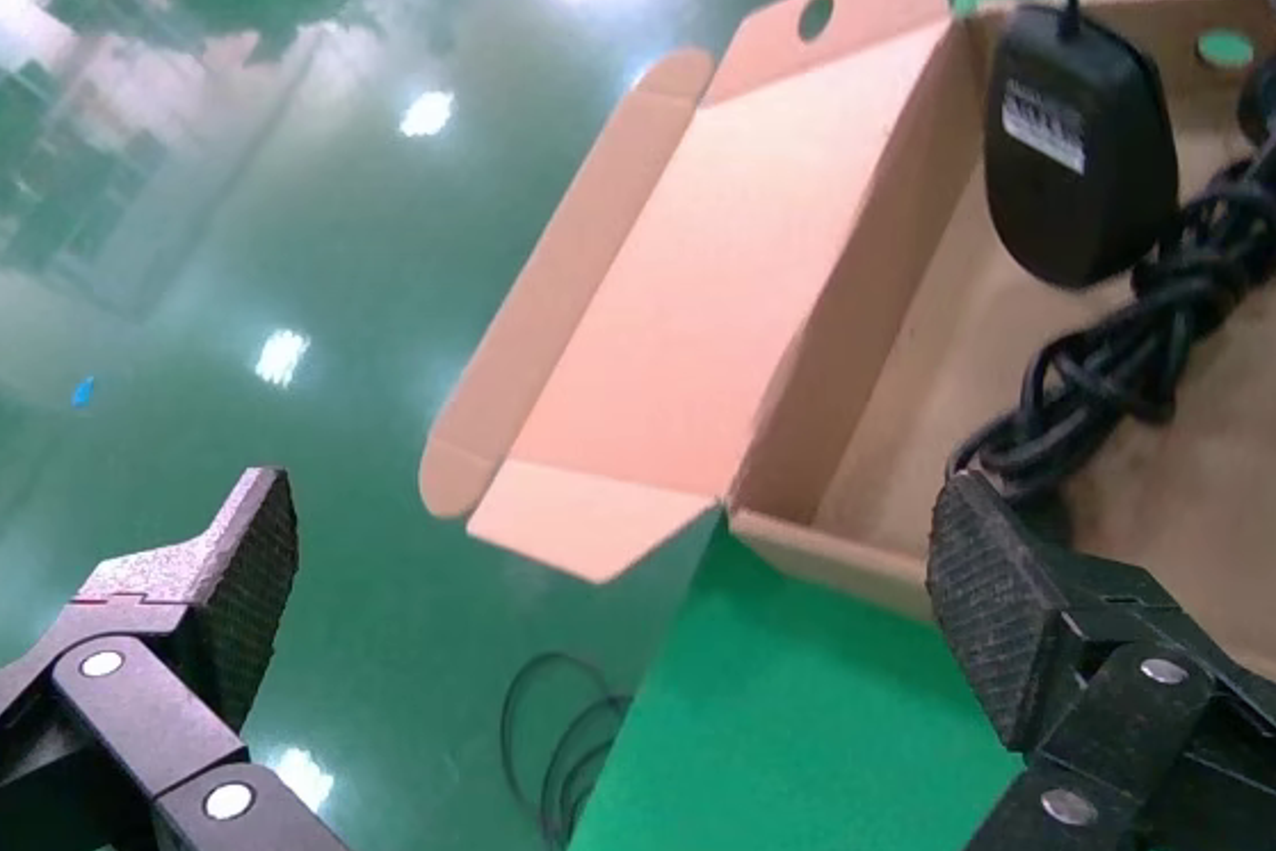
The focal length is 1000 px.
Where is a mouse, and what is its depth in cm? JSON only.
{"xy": [1080, 119], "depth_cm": 28.1}
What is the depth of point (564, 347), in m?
0.54
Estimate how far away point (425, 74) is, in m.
2.33
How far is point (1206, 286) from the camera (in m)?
0.31
